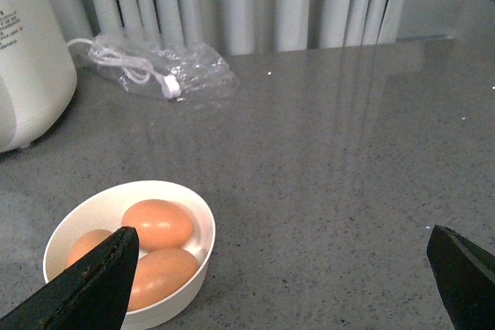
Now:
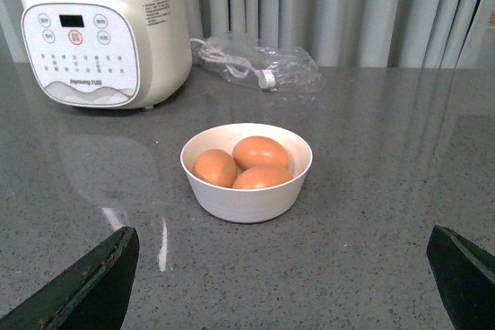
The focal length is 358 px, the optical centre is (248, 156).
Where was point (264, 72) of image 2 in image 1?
[166, 79]
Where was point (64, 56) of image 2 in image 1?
out of view
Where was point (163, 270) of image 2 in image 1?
out of view
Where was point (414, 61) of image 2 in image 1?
[335, 38]
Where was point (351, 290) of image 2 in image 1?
out of view
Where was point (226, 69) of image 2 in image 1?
[123, 74]
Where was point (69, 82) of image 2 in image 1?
out of view
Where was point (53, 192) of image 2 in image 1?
out of view
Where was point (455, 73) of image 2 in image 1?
[377, 51]
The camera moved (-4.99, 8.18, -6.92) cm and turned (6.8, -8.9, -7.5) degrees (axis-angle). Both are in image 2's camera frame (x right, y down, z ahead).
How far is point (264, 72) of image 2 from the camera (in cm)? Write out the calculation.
In image 1: (166, 79)
Lens distortion: small
Without the rotation = (166, 79) rotated by (-6.8, 8.9, 7.5) degrees = (231, 118)
Shift in y = 118 − 72 = 46 px
Pixels from centre = 118 − 156 = -38 px
Depth = (focal length × move down − pixels from centre × move ahead) ÷ shift = (358 × 8.18 − (-38) × (-6.92)) ÷ 46 = (2928.44 − 262.96) ÷ 46 = 2665.48 ÷ 46 = 57.9 cm
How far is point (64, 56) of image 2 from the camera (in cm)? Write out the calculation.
In image 1: out of view, so can't triangulate
Estimated depth ≈ 45.3 cm
